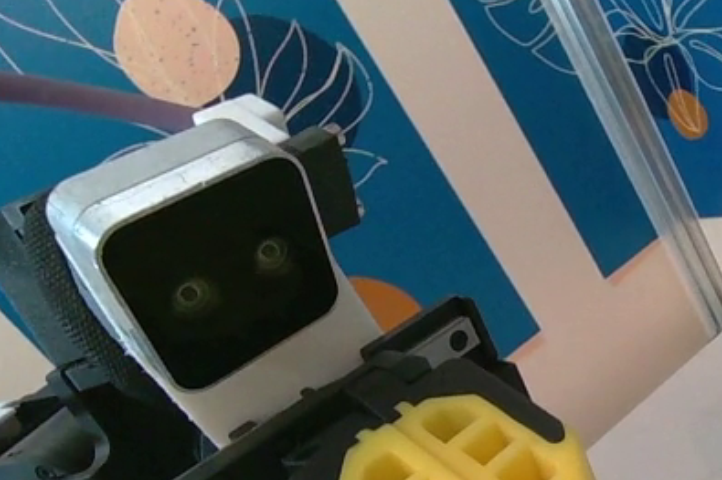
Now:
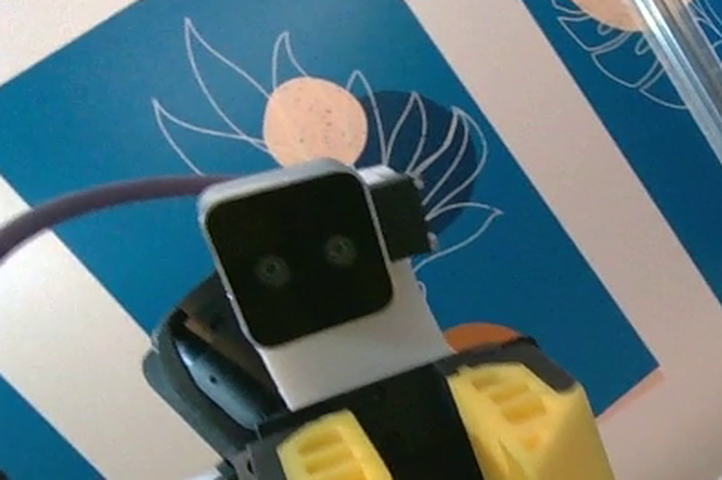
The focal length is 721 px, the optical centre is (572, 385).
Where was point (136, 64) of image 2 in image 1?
out of view
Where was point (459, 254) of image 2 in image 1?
hidden
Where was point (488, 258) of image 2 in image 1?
[371, 209]
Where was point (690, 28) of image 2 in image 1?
out of view
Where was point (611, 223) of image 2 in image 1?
[498, 183]
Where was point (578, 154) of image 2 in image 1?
[468, 109]
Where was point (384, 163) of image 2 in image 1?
[259, 95]
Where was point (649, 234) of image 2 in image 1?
[536, 198]
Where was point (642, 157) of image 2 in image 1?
[531, 119]
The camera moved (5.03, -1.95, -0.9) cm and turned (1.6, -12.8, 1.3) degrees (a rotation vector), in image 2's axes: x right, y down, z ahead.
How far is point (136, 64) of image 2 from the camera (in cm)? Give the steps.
Match in image 1: out of view, so can't triangulate
Depth by eye ≈ 67.7 cm
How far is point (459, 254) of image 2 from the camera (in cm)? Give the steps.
Match in image 1: hidden, so can't triangulate
Depth by eye ≈ 78.4 cm
